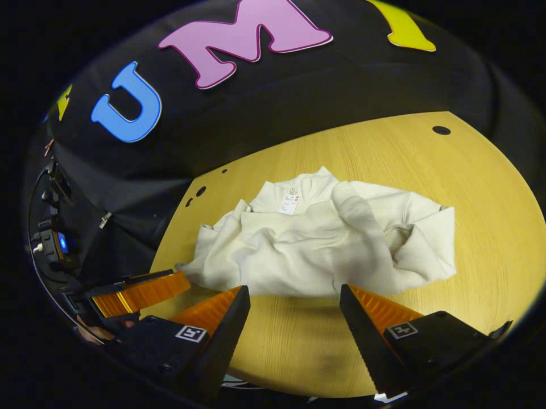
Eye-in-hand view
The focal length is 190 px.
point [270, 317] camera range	233 millimetres.
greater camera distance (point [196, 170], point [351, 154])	Point [196, 170].
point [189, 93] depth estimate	341 millimetres.
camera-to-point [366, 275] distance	193 millimetres.
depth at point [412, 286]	154 millimetres.
